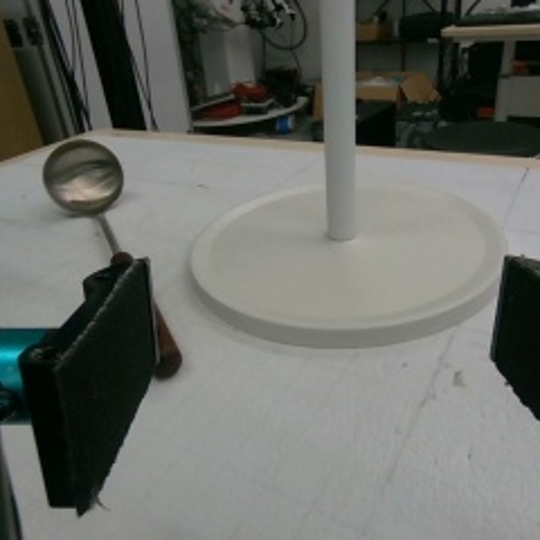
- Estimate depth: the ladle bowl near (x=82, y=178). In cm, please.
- Its depth is about 44.3 centimetres.
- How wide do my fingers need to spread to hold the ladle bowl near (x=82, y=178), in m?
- I'd put it at 0.067 metres.
